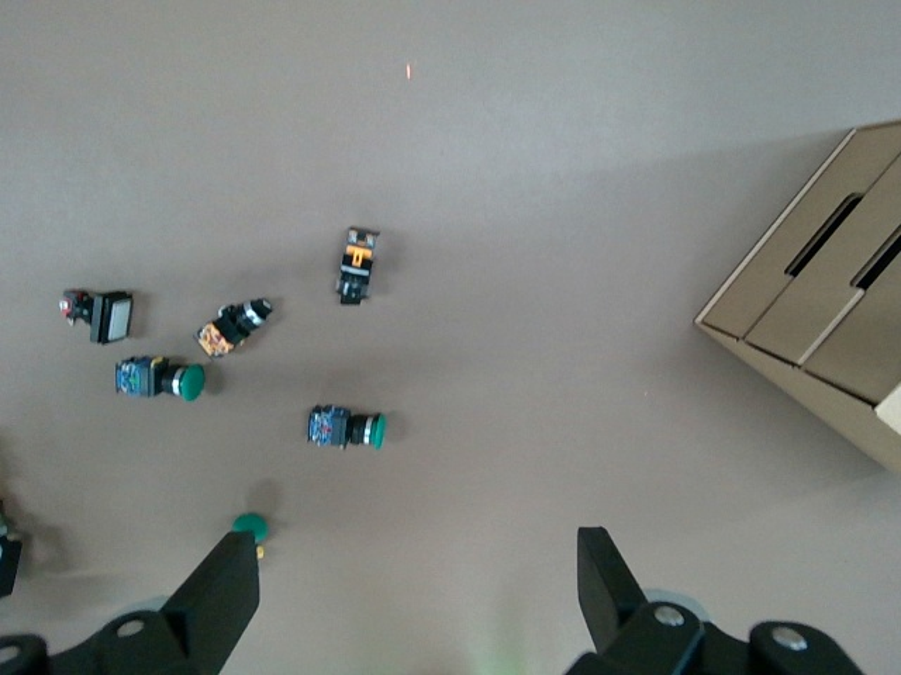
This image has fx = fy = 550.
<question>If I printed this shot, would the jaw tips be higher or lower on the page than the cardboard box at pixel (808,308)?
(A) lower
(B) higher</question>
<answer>A</answer>
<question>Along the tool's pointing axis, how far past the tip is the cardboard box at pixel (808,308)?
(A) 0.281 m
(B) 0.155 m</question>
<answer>A</answer>
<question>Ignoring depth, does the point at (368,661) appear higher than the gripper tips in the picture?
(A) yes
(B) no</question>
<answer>B</answer>
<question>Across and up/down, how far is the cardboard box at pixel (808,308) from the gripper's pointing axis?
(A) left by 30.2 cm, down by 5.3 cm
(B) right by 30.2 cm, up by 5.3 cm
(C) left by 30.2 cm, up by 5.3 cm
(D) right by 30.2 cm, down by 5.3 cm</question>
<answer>B</answer>
